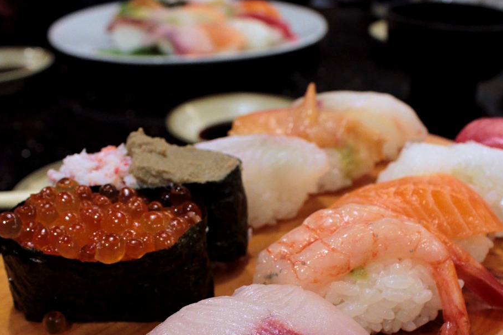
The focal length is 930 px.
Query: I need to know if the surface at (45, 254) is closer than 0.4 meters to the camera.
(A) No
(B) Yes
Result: B
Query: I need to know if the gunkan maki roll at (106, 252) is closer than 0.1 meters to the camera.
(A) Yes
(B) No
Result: B
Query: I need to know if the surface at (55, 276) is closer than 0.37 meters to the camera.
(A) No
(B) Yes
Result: B
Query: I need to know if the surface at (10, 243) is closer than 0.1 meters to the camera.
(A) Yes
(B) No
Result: B
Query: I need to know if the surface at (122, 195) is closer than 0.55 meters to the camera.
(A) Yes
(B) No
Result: A
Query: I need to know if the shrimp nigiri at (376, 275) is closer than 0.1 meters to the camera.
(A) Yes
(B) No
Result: B
